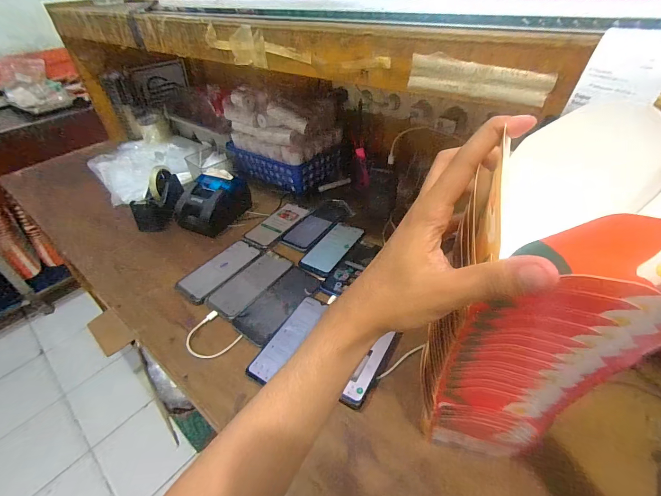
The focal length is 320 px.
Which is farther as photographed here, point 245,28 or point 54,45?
point 54,45

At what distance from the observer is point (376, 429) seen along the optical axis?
0.43 meters

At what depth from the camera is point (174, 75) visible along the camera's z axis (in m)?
1.20

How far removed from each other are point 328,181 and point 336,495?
2.271 feet

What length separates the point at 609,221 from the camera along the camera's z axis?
149 mm

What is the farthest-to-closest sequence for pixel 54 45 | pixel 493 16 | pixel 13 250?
pixel 54 45
pixel 13 250
pixel 493 16

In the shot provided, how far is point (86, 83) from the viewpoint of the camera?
107.9cm

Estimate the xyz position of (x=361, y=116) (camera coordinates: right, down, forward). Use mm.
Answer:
(87, -369, 907)

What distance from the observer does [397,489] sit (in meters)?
0.37

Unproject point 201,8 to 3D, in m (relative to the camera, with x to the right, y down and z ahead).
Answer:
(-0.243, -0.453, 0.610)

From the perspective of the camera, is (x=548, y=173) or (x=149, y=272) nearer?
(x=548, y=173)

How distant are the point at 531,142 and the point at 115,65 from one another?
1346 millimetres

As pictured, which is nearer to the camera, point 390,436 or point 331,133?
point 390,436

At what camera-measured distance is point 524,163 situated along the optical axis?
23.1cm

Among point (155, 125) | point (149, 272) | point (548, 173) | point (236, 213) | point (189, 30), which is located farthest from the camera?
point (155, 125)

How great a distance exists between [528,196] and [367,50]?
0.28 meters

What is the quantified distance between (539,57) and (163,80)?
1281mm

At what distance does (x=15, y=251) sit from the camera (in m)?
1.42

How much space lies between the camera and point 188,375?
0.49 meters

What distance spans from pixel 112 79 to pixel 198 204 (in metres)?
0.73

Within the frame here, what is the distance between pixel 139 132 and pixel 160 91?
17.9 centimetres

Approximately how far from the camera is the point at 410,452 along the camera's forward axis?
39.9 centimetres

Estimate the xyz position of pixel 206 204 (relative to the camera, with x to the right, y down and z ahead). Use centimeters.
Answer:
(-28.8, -10.1, 74.7)
